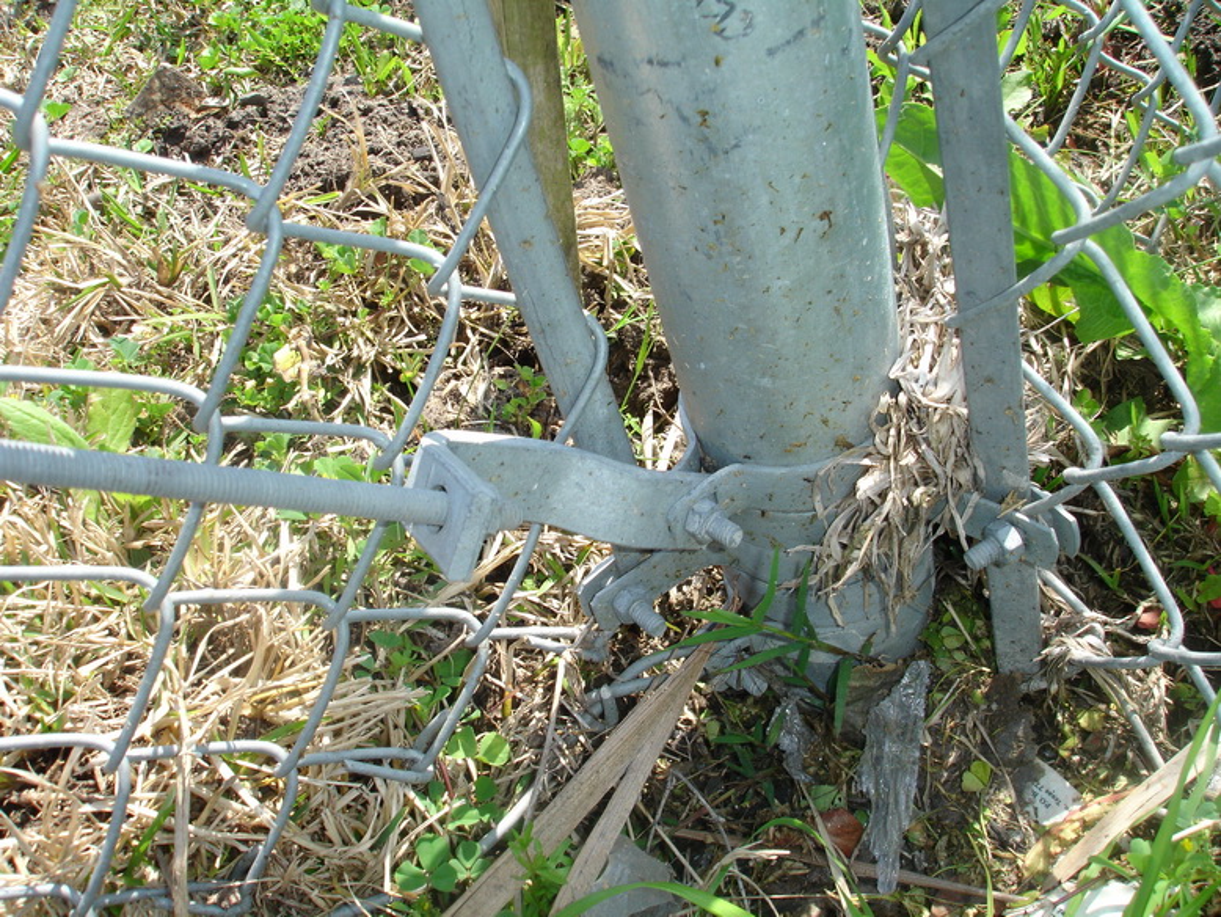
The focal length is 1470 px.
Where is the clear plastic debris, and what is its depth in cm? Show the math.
Position in the image: (893, 770)
Endpoints: (879, 891), (912, 663)
Size in the image = √((912 - 879)² + (891 - 663)²) = 230 px
True size ≈ 7.7 cm
Depth = focal length × true size / size in the image = 1470 × 7.7 / 230 = 49.2 cm
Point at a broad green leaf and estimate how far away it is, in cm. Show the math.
Position in the image: (915, 156)
Endpoints: (906, 104), (925, 206)
Size in the image = √((925 - 906)² + (206 - 104)²) = 104 px
True size ≈ 3.7 cm
Depth = focal length × true size / size in the image = 1470 × 3.7 / 104 = 52.3 cm
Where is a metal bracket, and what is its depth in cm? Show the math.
Position in the image: (639, 588)
Endpoints: (584, 610), (722, 553)
Size in the image = √((722 - 584)² + (610 - 553)²) = 149 px
True size ≈ 4.7 cm
Depth = focal length × true size / size in the image = 1470 × 4.7 / 149 = 46.4 cm
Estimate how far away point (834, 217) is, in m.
0.379
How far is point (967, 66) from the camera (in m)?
0.368
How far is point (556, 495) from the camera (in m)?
0.416
